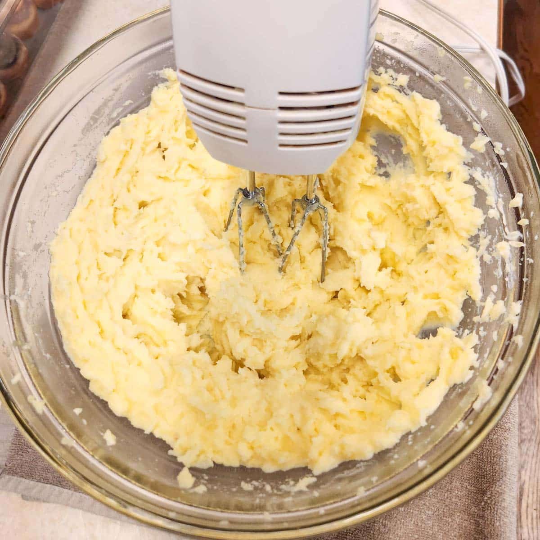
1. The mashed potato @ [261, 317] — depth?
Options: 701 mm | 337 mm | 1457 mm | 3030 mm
337 mm
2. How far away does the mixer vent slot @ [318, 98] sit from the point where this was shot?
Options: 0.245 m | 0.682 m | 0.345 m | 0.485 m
0.245 m
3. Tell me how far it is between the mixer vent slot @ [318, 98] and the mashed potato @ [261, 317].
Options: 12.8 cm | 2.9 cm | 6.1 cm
12.8 cm
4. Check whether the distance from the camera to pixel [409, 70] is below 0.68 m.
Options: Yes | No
Yes
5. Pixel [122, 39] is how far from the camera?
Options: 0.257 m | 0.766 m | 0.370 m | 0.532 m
0.370 m
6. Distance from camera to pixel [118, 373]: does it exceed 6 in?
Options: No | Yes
Yes
